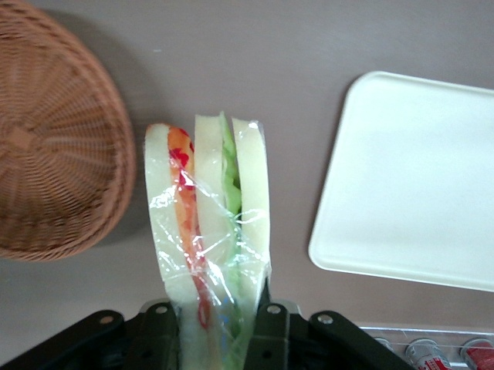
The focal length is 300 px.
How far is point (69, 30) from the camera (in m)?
0.328
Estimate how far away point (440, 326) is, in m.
0.470
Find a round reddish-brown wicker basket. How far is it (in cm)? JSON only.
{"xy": [67, 149], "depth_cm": 35.9}
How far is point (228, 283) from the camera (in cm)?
11.4
